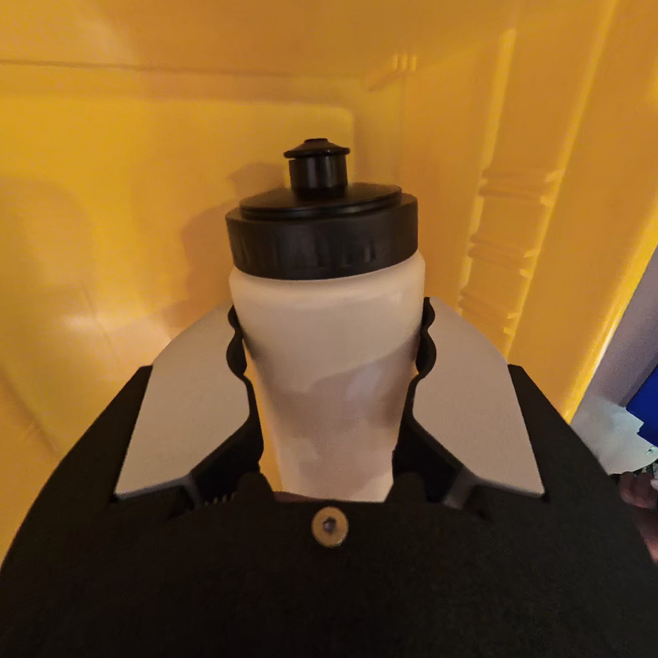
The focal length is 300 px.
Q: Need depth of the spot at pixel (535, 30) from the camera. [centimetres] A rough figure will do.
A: The spot at pixel (535, 30) sits about 8 centimetres away.
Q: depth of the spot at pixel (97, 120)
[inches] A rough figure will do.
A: 4 inches from the camera.
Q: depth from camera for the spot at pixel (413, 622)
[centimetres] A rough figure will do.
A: About 4 centimetres from the camera.
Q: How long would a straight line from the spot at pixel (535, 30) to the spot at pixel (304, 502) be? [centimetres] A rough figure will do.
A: They're about 13 centimetres apart.
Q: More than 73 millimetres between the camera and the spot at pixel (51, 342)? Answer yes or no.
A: yes
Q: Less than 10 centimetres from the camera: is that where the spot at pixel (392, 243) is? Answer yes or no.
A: yes
